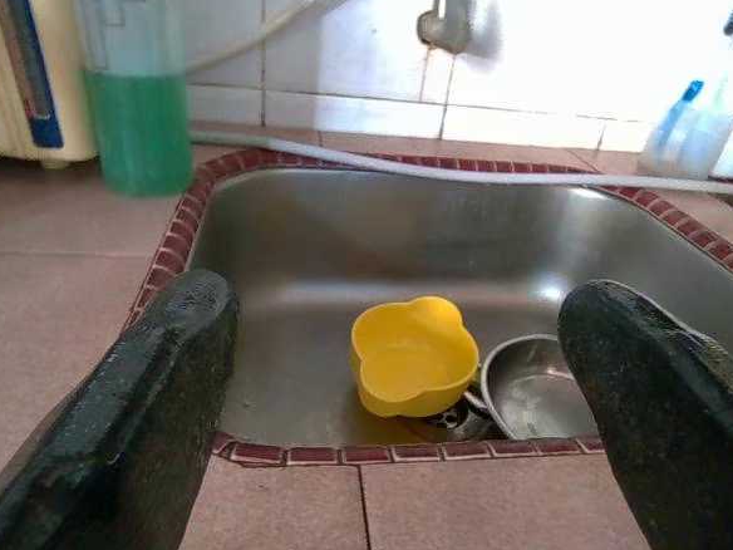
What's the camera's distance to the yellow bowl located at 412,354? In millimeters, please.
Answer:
About 440 mm.
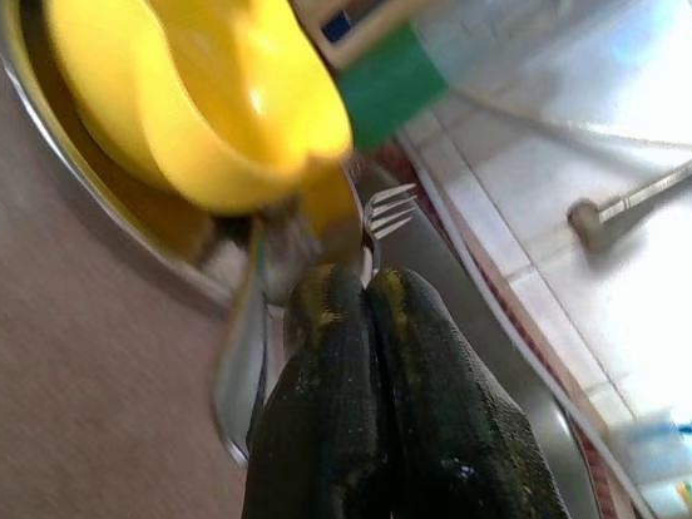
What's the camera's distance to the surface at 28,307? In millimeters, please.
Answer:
About 121 mm.
